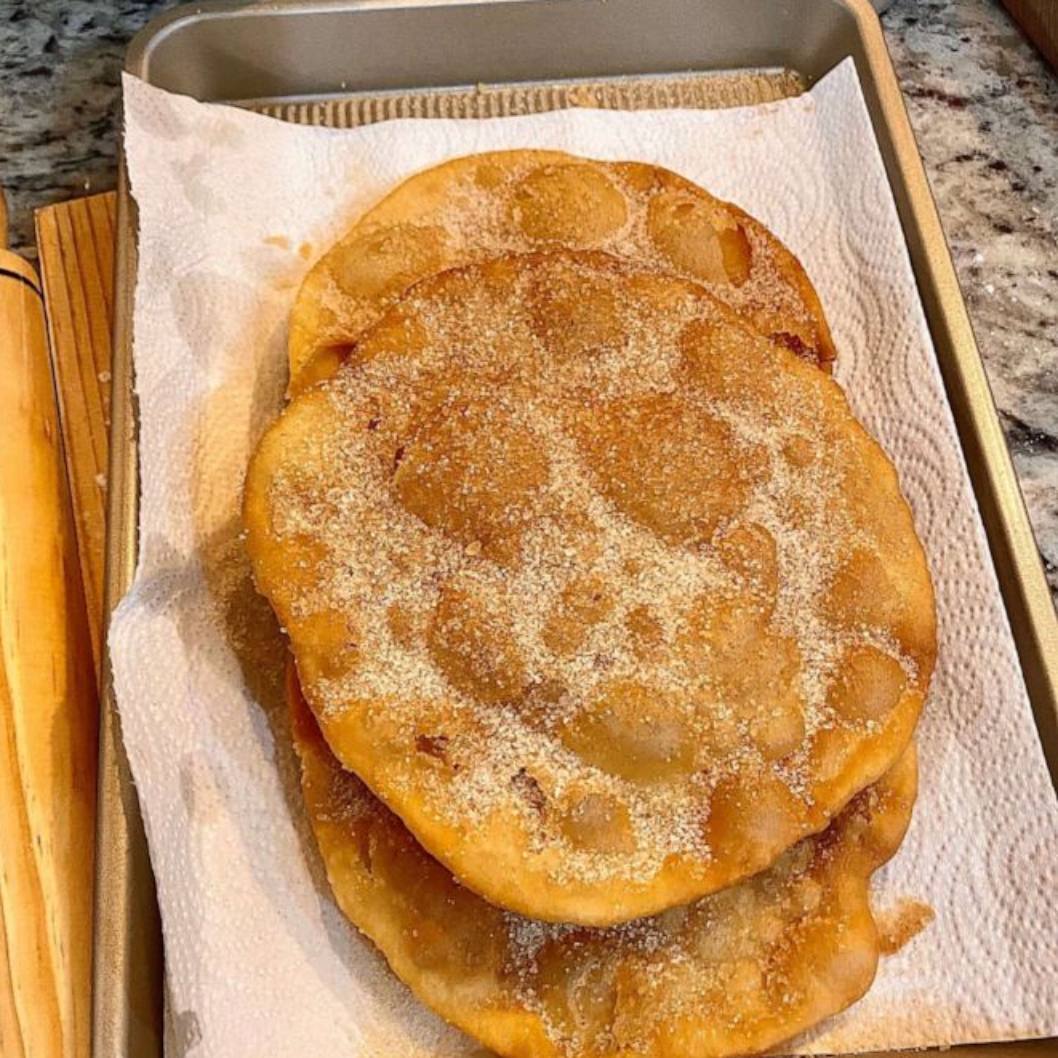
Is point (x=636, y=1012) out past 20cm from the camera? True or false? true
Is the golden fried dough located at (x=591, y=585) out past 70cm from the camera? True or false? false
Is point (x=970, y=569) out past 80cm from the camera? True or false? false
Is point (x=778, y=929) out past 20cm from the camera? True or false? true
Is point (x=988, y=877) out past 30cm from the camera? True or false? true
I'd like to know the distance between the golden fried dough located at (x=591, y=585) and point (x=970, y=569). 12.0cm
